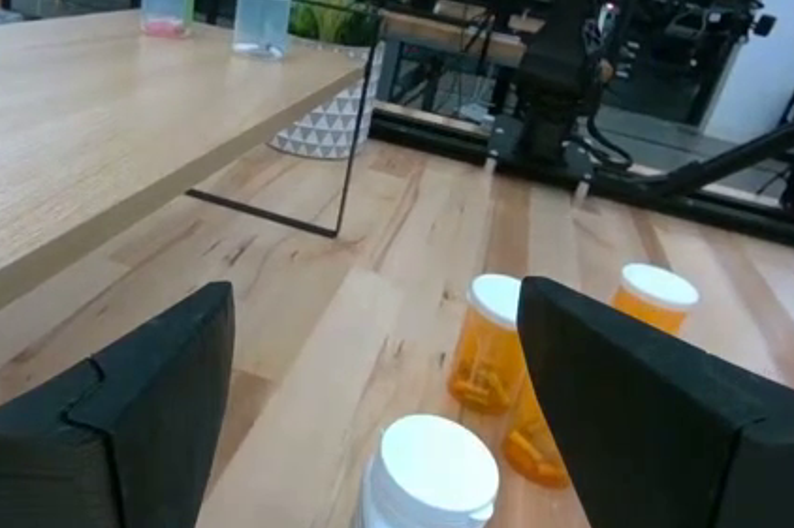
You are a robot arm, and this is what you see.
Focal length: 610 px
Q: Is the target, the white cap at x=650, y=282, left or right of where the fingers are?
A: right
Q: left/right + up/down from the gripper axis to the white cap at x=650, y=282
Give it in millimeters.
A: right: 193 mm; down: 119 mm
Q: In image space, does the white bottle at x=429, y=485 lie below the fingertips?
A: yes
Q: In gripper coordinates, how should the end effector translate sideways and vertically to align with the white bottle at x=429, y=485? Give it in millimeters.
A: right: 23 mm; down: 88 mm
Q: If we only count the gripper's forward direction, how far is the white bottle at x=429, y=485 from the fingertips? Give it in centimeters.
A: roughly 4.7 cm
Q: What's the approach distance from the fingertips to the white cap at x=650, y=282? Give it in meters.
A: roughly 0.241 m
